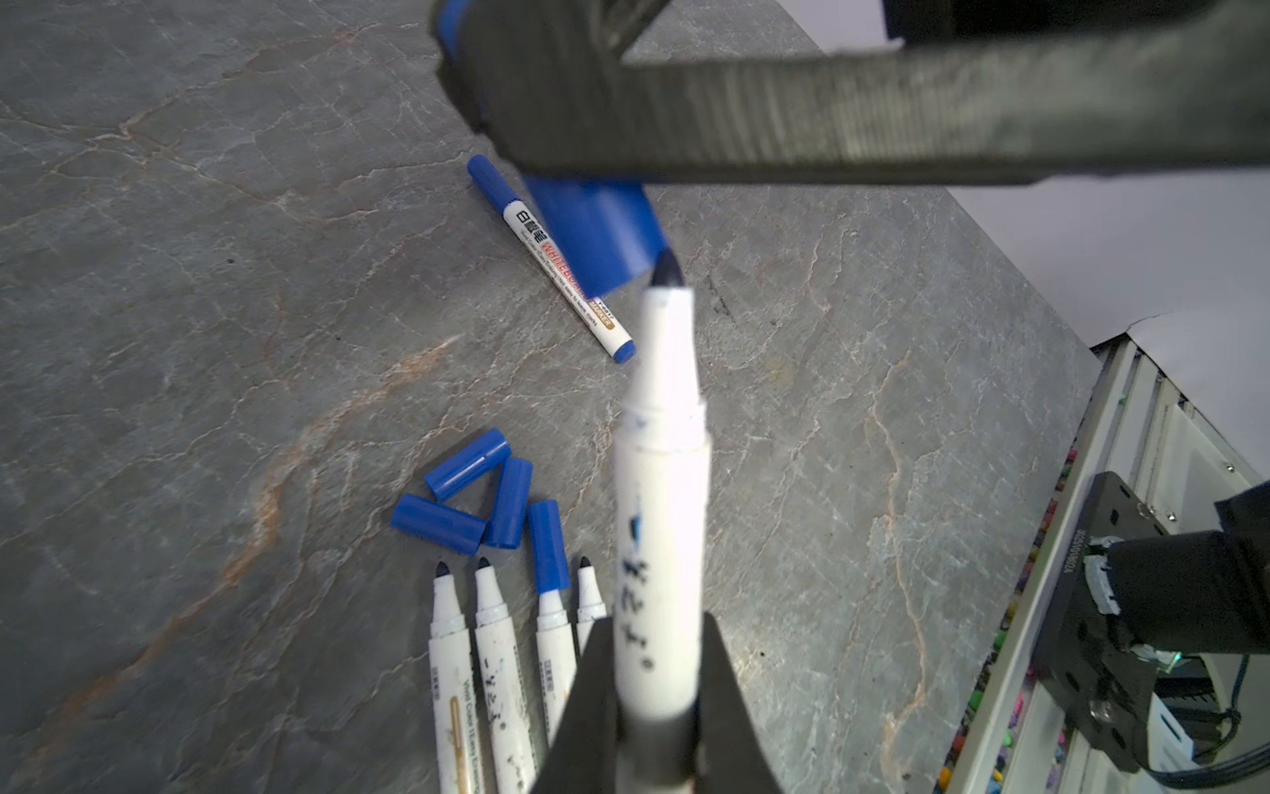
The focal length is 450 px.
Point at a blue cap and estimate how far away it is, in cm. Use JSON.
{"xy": [597, 233], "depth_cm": 5.5}
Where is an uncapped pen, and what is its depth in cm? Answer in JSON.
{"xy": [662, 495], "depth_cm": 5.7}
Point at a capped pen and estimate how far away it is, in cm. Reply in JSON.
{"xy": [526, 223], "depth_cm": 24.1}
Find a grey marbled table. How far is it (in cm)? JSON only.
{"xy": [206, 275], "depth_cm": 19.0}
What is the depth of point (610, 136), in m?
0.048
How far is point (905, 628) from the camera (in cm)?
24.1
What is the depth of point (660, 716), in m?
0.065
